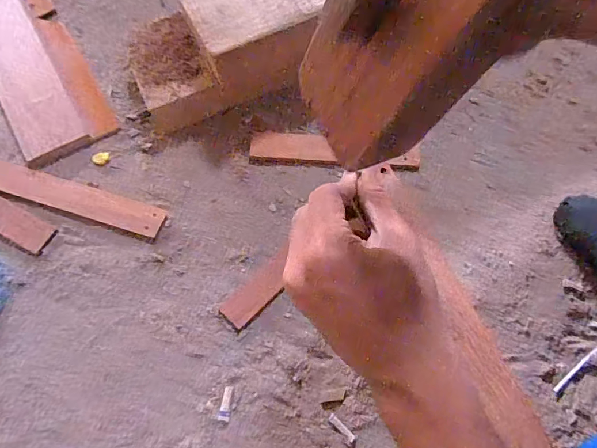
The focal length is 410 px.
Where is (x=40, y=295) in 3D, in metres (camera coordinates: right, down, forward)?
(-0.304, 0.084, 0.517)

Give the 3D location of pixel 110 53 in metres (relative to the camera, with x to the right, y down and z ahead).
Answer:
(-0.270, -0.247, 0.623)

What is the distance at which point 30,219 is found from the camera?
1.755 feet

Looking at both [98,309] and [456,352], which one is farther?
[98,309]

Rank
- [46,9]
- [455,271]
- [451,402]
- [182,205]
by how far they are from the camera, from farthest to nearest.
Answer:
[46,9], [182,205], [455,271], [451,402]

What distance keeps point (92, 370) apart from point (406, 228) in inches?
16.22

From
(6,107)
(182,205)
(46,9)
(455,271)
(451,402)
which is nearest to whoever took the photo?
(451,402)

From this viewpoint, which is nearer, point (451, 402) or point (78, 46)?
point (451, 402)

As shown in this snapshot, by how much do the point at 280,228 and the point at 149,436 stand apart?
0.27 metres

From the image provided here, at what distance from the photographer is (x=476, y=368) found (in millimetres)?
229

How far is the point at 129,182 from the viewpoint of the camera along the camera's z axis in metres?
0.54

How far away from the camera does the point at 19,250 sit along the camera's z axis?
529 millimetres

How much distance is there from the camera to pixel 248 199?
52.9 cm

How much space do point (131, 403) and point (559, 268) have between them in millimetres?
516

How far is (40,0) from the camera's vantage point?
659mm

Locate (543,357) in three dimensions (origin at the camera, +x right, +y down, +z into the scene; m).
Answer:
(0.279, 0.153, 0.450)

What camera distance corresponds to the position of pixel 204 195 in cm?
53.2

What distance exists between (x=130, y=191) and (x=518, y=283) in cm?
48.9

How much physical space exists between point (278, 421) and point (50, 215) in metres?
0.37

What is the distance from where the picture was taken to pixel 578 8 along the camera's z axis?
16.7 centimetres

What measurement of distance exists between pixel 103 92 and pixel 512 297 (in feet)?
1.98

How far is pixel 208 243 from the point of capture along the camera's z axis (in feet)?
1.67

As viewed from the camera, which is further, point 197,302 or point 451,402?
point 197,302
